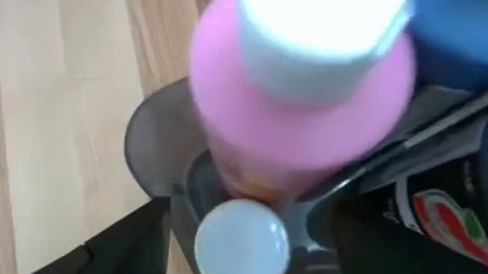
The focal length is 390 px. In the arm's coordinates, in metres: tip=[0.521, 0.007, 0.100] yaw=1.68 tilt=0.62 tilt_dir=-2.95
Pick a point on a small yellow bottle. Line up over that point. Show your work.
Small yellow bottle: pixel (242, 248)
Spot straight below the gripper: (254, 215)
Error right in the picture ≈ -0.004 m
Error up in the picture ≈ -0.010 m
Picture right, in the arm's axes = (cos(yaw), sin(yaw)) = (cos(1.68), sin(1.68)) = (-0.109, 0.994)
Picture up, in the arm's axes = (-sin(yaw), cos(yaw)) = (-0.994, -0.109)
Move = error right · picture right + error up · picture up = -0.004 · (-0.109, 0.994) + (-0.010) · (-0.994, -0.109) = (0.010, -0.003) m
Target = tip + move = (0.521, 0.007) + (0.010, -0.003) = (0.531, 0.004) m
Length of the move = √(0.010² + (-0.003)²) = 0.010 m
Lined up before moving (within 0.02 m)? 0.010 < 0.02, so yes
